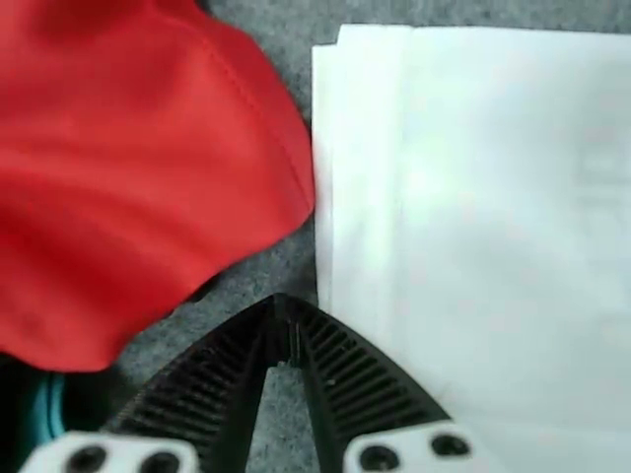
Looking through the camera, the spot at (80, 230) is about 99 millimeters away.
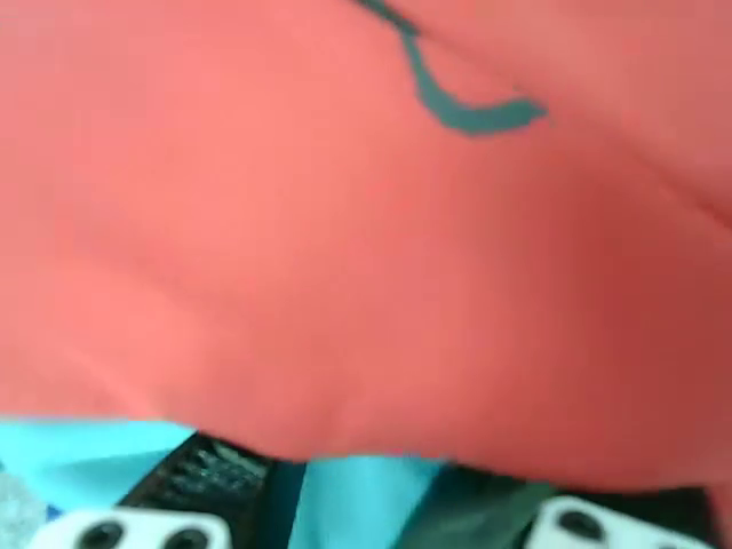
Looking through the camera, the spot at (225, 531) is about 74 millimeters away.
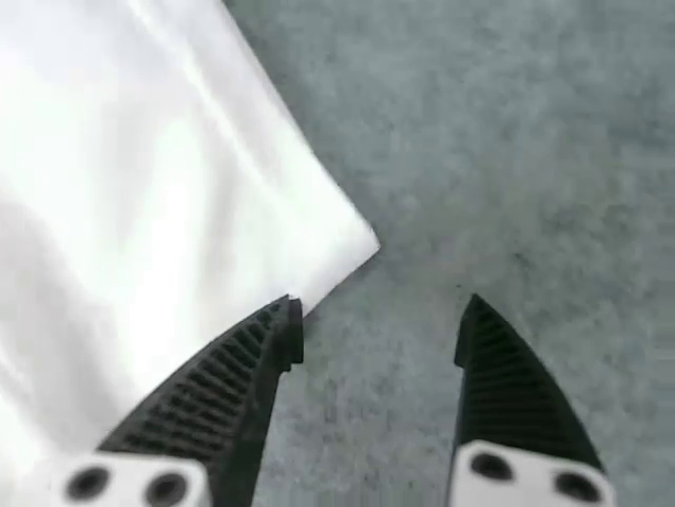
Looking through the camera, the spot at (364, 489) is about 170 millimeters away.
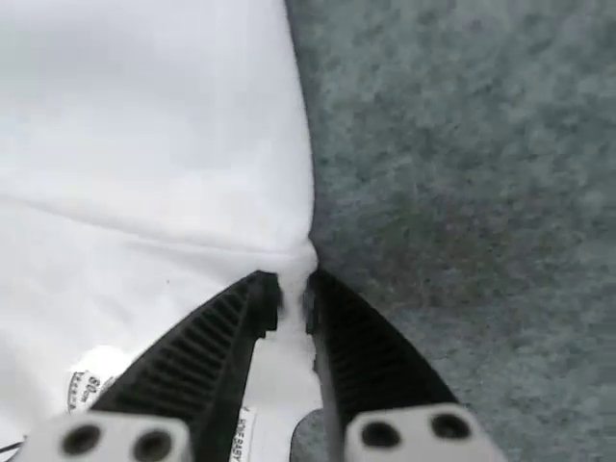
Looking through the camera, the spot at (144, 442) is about 72 millimeters away.
